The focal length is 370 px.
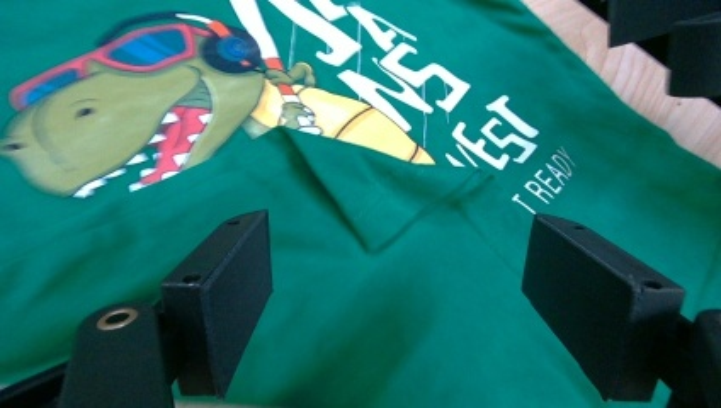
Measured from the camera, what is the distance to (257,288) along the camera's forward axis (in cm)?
8.7

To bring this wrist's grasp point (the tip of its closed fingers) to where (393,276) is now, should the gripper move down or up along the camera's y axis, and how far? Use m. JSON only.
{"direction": "down", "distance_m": 0.021}

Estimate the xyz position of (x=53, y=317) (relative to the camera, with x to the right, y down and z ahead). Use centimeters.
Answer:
(-8.9, 3.3, 10.7)

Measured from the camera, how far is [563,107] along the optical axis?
8.40 inches

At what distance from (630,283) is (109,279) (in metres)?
0.14

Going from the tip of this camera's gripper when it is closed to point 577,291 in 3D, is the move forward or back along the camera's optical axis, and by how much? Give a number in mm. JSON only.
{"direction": "back", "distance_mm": 35}

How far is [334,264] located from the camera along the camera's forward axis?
5.30 inches

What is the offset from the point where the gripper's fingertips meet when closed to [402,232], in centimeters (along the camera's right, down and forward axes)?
(0.7, 0.5, 3.5)

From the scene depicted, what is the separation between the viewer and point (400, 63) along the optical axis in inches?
7.77

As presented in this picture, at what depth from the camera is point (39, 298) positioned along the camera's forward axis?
0.11 meters

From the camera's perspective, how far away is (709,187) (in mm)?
209

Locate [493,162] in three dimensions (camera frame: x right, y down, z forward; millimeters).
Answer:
(66, -20, 179)

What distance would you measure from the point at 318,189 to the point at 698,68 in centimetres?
12.7

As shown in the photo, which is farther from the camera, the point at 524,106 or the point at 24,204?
the point at 524,106

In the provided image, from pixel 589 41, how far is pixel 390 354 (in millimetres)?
267

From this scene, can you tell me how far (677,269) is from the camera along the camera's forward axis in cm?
17.4

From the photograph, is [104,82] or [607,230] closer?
[104,82]

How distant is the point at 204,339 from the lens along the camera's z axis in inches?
2.53

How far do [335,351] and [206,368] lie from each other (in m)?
0.06

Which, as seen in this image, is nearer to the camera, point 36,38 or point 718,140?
point 36,38

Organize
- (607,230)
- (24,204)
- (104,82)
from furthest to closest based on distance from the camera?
(607,230) → (104,82) → (24,204)

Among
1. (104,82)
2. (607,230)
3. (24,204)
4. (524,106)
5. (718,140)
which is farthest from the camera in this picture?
(718,140)

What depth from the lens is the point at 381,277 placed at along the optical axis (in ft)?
0.45

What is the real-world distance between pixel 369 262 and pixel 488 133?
0.10m

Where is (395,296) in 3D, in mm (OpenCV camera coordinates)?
(13, 34, 135)

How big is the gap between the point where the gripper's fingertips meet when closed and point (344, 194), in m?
0.04

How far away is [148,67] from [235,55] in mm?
37
